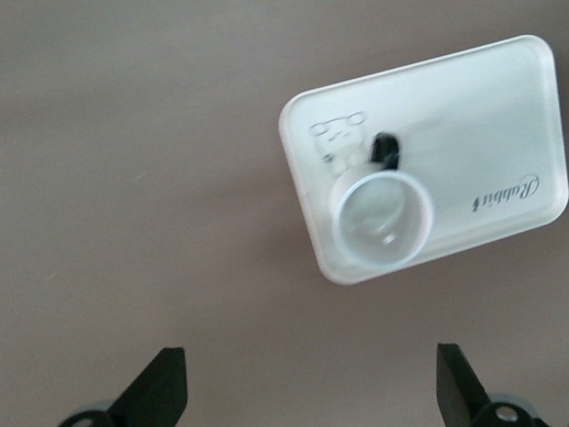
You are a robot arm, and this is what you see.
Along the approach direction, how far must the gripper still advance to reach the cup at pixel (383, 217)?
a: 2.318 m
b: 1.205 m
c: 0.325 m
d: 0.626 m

c

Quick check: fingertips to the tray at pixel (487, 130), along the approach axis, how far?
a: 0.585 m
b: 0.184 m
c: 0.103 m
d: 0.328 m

d

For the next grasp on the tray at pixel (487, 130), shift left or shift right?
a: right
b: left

a

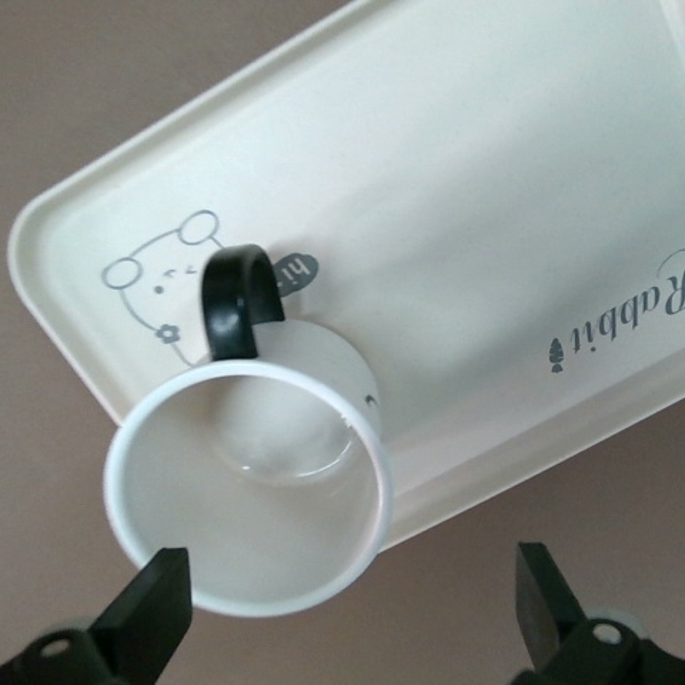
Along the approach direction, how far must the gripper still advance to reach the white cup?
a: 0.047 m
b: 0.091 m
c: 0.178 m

b

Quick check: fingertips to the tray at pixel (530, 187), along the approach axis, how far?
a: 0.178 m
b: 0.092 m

b

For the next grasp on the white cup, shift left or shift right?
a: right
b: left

b

